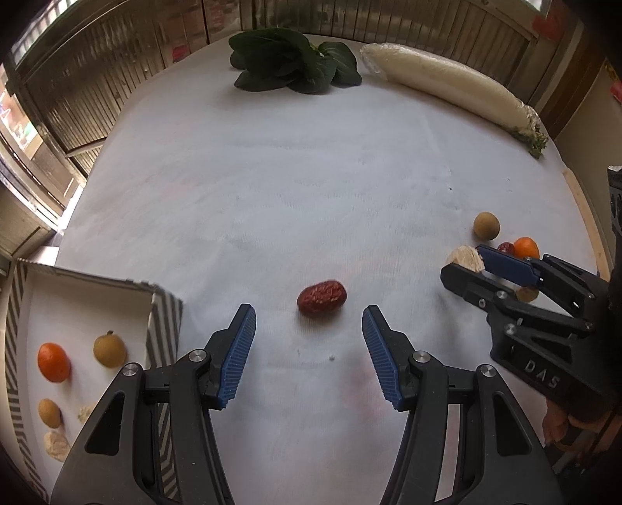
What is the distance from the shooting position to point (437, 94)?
9.64 inches

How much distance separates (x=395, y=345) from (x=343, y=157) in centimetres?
15.9

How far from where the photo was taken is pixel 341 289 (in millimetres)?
134

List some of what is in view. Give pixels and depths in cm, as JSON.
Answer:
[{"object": "lone red date", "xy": [322, 297], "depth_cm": 13.0}, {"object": "striped box", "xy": [163, 310], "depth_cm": 11.2}]

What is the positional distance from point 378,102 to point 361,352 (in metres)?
0.26

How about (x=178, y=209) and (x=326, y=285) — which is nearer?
(x=326, y=285)

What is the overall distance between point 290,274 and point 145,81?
45.0 centimetres

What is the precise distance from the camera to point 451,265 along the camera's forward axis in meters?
0.13

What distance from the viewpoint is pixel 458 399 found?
61 mm

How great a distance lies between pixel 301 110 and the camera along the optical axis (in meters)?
0.22

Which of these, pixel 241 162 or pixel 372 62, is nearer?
pixel 241 162

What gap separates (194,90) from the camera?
24.2 centimetres

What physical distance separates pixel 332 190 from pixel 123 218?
0.592ft

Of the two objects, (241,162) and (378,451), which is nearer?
(378,451)

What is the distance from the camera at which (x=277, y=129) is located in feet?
0.67

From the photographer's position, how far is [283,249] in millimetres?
157

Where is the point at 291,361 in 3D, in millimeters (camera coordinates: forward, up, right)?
(129, -62, -9)

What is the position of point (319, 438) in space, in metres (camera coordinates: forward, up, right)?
(0.110, -0.109, 0.007)
